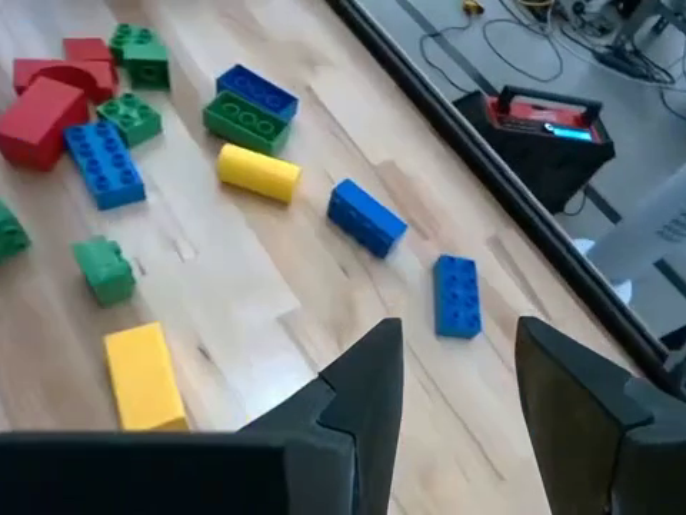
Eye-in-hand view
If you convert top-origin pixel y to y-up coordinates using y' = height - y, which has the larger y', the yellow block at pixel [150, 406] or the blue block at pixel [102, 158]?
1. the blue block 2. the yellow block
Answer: 1. the blue block
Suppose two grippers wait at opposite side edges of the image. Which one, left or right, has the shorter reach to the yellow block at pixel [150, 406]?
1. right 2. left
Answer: 2. left
